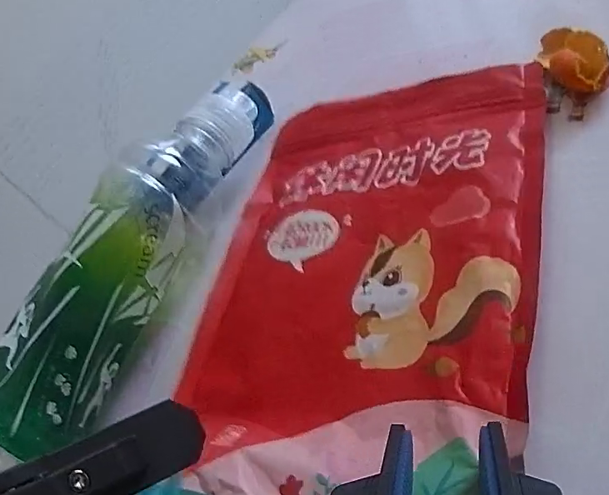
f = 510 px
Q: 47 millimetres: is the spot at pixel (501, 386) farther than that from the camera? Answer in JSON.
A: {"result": true}
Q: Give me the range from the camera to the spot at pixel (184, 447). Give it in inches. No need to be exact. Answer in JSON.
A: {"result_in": 5}
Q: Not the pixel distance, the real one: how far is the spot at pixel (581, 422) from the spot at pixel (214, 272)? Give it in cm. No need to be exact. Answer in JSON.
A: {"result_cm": 16}
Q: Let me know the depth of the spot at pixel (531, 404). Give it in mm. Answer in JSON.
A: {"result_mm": 104}
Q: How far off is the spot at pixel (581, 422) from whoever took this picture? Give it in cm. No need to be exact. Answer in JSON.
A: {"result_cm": 9}
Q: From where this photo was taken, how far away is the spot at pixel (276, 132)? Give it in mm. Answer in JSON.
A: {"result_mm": 277}
